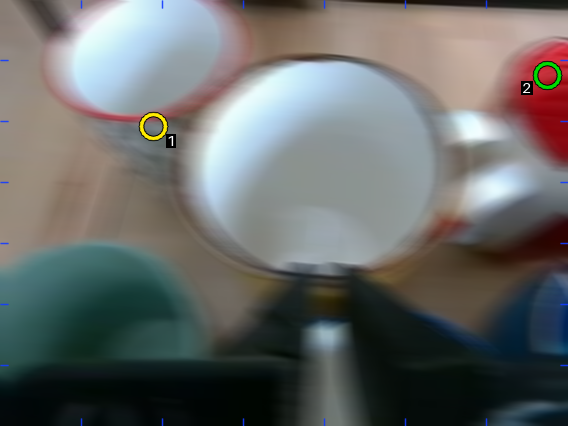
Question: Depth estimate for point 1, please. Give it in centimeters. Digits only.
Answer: 16.4

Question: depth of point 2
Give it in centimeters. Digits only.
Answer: 18.1

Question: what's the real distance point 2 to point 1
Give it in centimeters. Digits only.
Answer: 18.5

